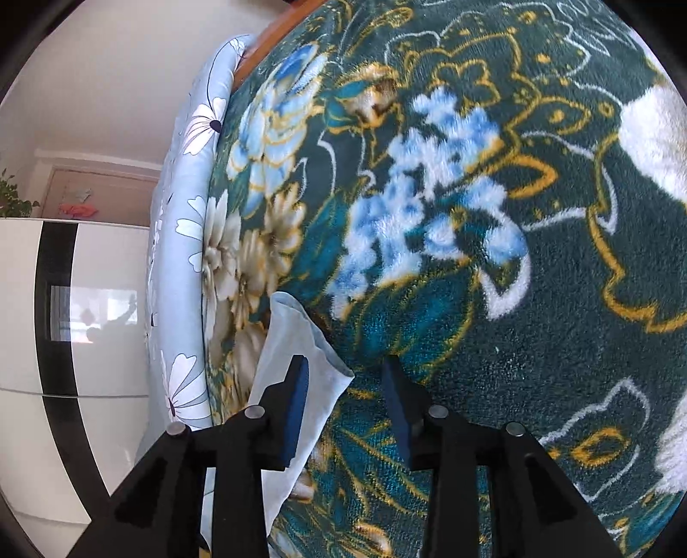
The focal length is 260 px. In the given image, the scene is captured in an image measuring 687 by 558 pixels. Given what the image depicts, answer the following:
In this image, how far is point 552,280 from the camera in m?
0.071

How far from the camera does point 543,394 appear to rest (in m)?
0.072

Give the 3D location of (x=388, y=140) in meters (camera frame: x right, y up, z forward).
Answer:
(0.024, 0.081, 0.119)

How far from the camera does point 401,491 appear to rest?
0.114 m

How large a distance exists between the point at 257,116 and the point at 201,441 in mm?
294

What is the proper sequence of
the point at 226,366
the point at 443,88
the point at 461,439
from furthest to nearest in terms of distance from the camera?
the point at 226,366 → the point at 443,88 → the point at 461,439

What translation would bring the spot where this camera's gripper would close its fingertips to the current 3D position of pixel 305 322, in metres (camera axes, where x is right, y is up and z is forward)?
(-0.023, 0.021, 0.024)

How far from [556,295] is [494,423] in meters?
0.056

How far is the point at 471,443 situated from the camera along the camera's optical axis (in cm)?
6.1

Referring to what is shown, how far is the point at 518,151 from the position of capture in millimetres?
73

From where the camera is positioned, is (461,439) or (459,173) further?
(459,173)

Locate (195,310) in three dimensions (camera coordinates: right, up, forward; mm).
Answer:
(-197, -18, 314)

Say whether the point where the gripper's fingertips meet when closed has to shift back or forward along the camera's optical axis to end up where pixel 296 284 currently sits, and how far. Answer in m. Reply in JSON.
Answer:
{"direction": "forward", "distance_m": 0.043}

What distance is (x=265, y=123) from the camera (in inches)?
8.35

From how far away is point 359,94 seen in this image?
0.131m

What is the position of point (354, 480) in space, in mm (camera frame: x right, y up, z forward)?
(7, -117, 137)

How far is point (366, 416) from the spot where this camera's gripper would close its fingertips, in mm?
31

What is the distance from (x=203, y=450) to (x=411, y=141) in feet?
0.499

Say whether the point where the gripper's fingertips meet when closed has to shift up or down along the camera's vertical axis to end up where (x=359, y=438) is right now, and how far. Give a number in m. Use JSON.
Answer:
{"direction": "down", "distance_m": 0.044}

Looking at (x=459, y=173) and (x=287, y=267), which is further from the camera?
(x=287, y=267)

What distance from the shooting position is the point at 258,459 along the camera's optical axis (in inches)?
2.52

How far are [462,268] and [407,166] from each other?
0.182 feet

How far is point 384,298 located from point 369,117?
0.343 ft

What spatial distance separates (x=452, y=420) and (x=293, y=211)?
15.9 centimetres

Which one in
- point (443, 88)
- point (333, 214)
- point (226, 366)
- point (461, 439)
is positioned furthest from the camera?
point (226, 366)

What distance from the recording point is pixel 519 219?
0.078m

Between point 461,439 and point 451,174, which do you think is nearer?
point 461,439
